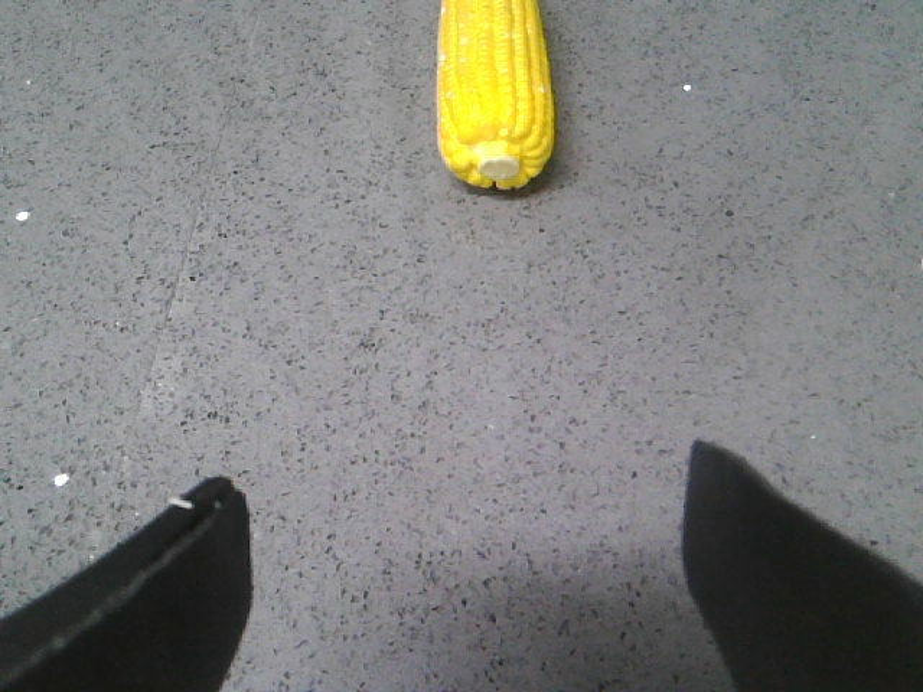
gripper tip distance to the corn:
0.22m.
